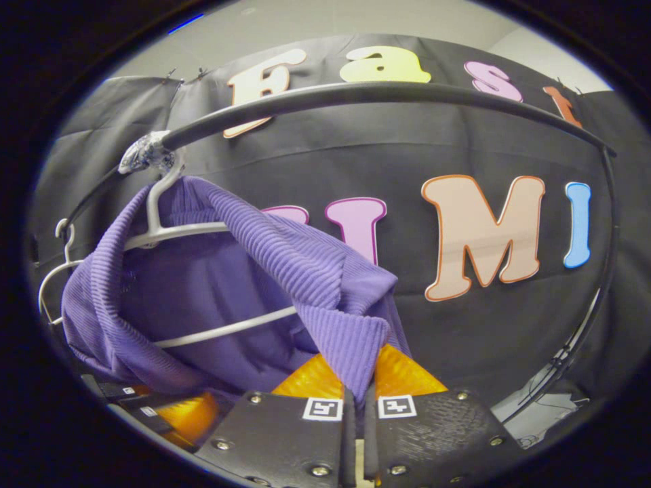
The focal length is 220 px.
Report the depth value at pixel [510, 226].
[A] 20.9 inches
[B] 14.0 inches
B
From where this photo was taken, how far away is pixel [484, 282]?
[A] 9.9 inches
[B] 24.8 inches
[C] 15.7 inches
C
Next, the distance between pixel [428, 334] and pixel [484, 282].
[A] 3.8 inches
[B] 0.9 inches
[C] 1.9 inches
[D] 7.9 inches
D
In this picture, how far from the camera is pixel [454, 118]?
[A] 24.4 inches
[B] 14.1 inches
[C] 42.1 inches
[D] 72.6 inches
B
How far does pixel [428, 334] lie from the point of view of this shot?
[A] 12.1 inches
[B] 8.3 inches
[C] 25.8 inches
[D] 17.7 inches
D
